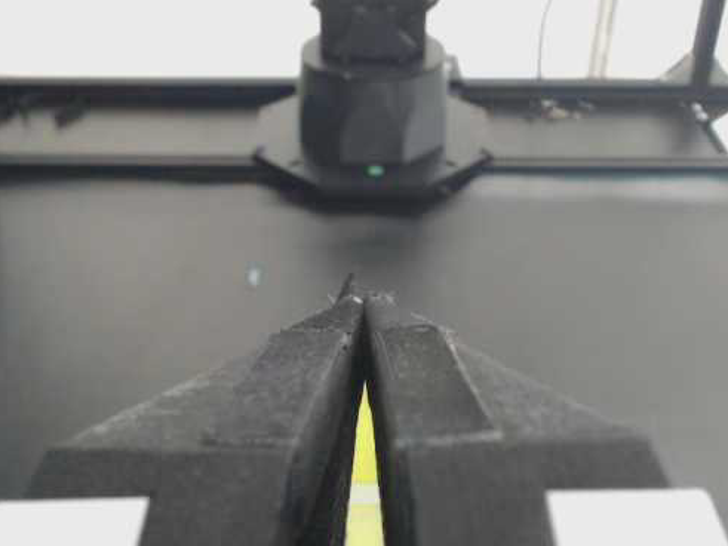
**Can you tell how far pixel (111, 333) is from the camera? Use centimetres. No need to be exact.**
about 54 centimeters

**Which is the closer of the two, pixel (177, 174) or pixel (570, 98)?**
pixel (177, 174)

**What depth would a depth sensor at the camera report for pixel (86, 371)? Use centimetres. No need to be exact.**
about 51 centimeters

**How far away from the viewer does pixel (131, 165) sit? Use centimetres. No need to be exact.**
about 73 centimeters

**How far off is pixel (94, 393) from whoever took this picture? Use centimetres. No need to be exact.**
about 49 centimeters

